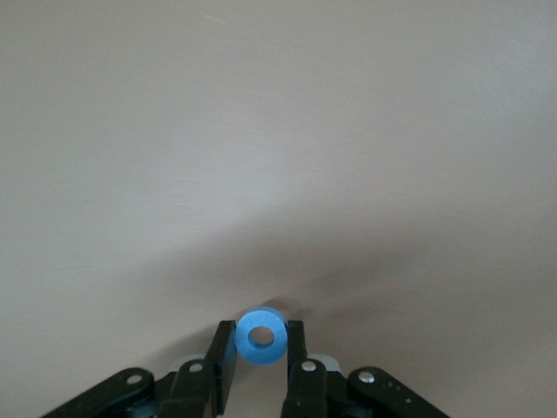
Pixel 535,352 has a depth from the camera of 18.9 cm.
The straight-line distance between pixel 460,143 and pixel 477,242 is 5.7 cm.
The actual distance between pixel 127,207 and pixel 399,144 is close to 15.4 cm.
